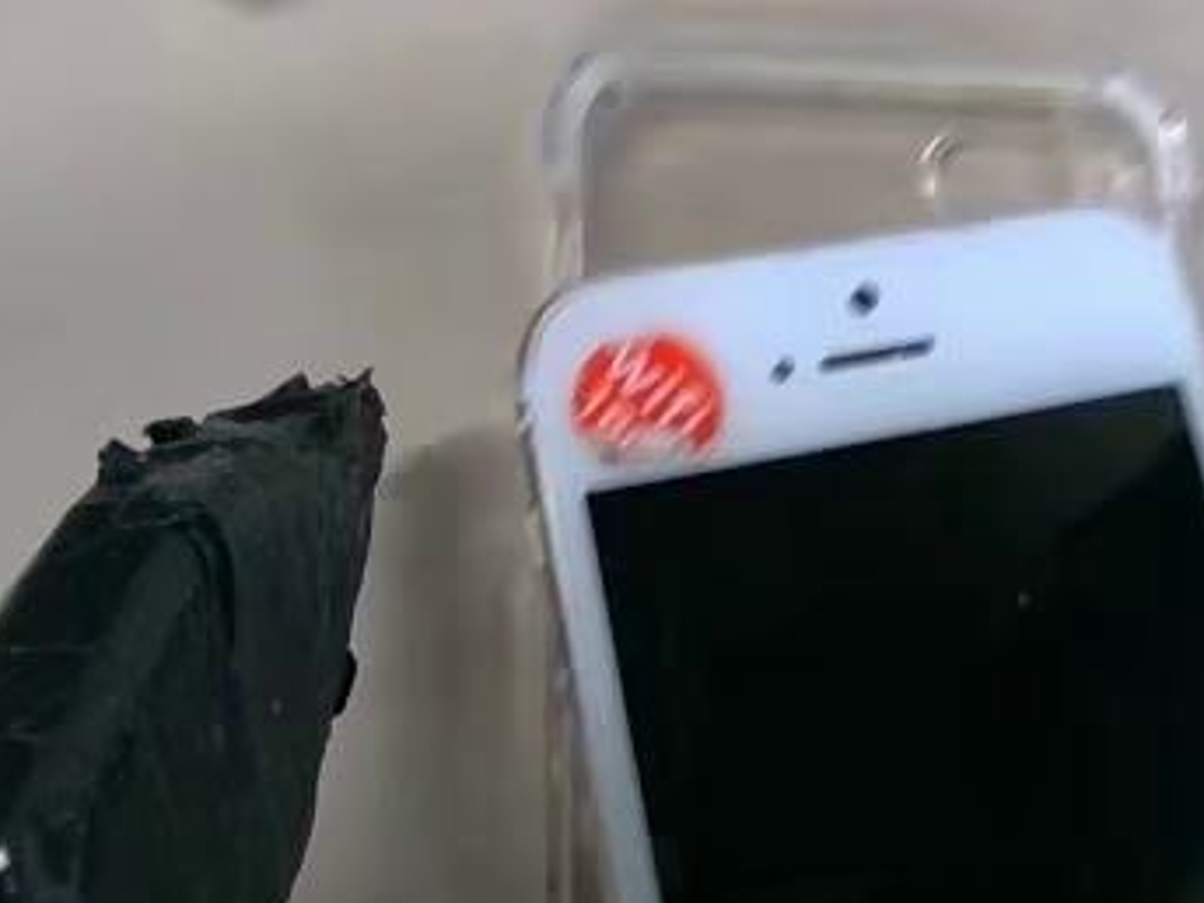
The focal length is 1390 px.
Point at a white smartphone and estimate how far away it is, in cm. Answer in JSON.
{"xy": [978, 873], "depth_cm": 10.0}
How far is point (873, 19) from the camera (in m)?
0.134
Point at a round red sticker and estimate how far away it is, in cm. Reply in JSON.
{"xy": [645, 400], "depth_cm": 10.5}
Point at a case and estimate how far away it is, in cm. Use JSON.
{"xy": [698, 141], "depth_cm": 12.7}
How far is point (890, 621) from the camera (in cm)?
10.4
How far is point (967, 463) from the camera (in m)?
0.109
